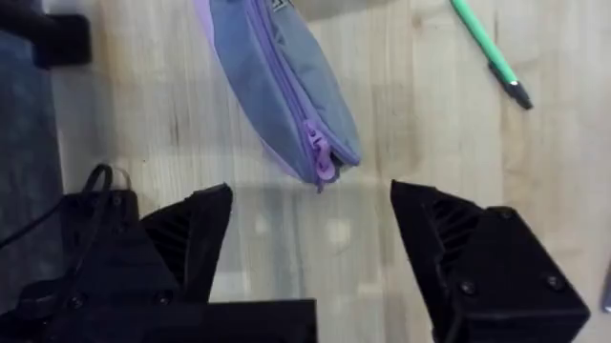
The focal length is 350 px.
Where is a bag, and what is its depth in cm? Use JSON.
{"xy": [279, 72], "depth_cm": 25.6}
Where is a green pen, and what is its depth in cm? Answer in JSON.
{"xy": [499, 67], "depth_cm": 36.0}
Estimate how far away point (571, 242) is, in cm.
38.2
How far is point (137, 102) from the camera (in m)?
0.344
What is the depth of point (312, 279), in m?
0.367
